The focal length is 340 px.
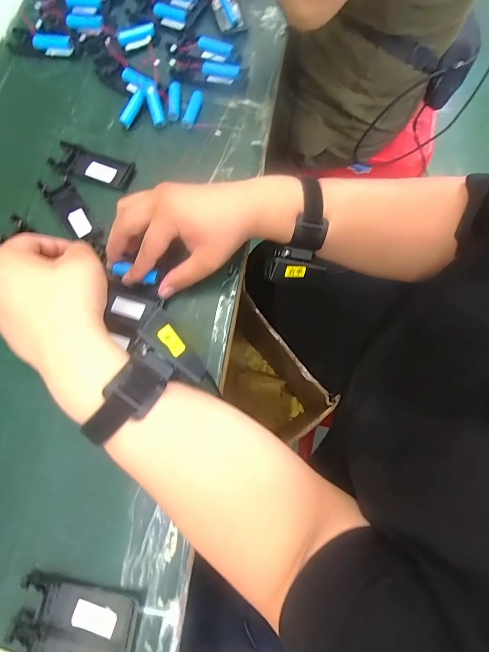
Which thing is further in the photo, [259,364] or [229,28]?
[259,364]

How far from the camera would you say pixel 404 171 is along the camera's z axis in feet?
2.525

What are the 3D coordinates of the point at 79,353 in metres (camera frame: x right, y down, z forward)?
(-0.121, 0.020, 0.247)

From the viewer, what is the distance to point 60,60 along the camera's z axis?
473mm

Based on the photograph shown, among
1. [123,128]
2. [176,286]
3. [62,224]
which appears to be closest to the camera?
[176,286]

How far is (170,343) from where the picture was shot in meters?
0.271

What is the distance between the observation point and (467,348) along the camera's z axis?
25.5cm

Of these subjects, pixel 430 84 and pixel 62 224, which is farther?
pixel 430 84

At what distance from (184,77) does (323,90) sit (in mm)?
296

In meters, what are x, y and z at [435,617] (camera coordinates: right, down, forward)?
(0.098, 0.150, 0.173)

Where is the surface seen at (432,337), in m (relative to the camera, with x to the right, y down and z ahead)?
(0.167, 0.010, 0.298)

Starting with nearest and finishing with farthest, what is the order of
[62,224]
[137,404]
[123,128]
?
[137,404]
[62,224]
[123,128]

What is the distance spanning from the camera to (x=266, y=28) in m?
0.488

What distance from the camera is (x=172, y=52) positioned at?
0.448m

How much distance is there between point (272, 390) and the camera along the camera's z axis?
3.310 ft

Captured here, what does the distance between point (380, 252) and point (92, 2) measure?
55.9cm

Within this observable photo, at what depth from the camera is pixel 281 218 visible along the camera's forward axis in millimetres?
343

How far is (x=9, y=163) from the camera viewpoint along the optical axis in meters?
0.421

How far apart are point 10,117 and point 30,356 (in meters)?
0.386

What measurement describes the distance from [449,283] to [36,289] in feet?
1.149

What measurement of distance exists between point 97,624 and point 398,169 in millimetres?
909

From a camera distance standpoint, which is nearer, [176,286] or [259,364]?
[176,286]

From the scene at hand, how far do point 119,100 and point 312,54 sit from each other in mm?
361
